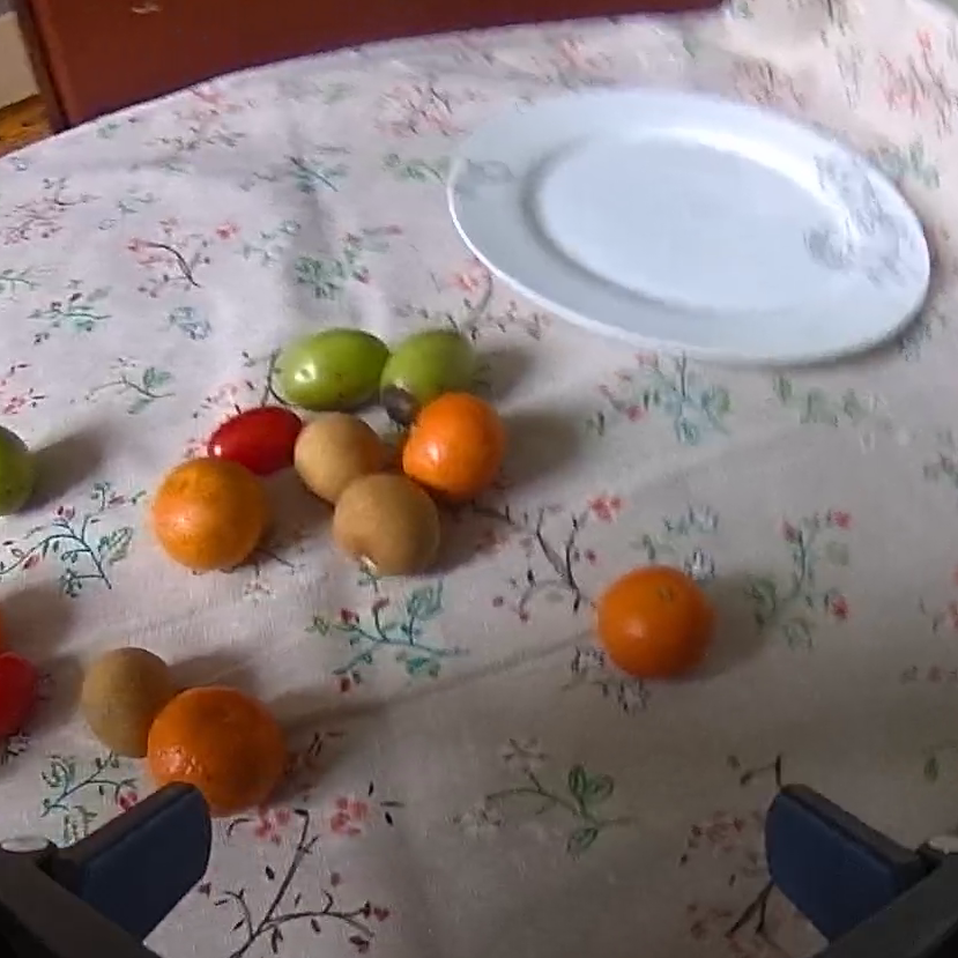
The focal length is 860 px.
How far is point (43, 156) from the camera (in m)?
0.389
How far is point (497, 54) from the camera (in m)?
0.426
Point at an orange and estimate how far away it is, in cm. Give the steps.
Position in the image: (218, 739)
Endpoints: (158, 712), (278, 781)
Span in the image = √((278 − 158)² + (781 − 712)²) = 138 px
True span ≈ 3.3 cm
Distance = focal length × true span ÷ span in the image = 860 × 3.3 ÷ 138 = 20.6 cm
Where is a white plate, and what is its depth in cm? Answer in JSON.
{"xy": [661, 216], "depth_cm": 33.4}
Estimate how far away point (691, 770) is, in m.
0.210
